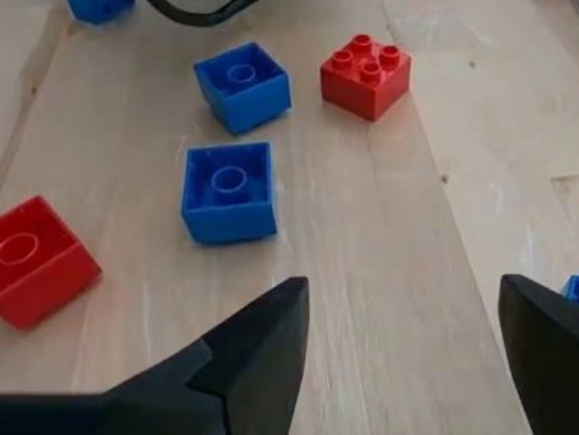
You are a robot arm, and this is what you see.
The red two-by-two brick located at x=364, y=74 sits 13.8 centimeters from the gripper's fingertips.
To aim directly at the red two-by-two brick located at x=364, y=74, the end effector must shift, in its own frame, up.
